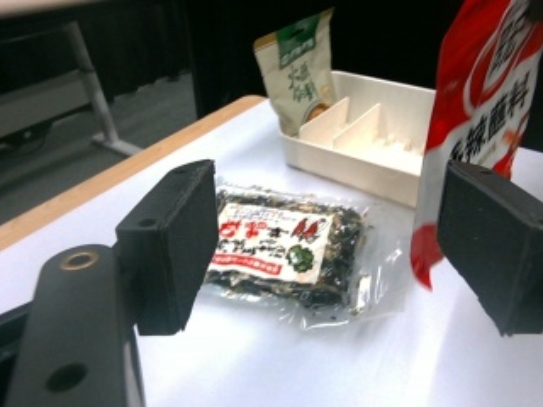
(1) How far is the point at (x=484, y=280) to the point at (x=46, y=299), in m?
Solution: 0.092 m
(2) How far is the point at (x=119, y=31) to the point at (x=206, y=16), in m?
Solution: 1.144 m
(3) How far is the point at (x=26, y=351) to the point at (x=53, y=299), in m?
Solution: 0.012 m
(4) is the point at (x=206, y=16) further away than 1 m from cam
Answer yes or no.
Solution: yes
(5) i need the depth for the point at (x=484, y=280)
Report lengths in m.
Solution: 0.085 m
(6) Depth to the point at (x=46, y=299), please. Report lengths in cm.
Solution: 6.7 cm
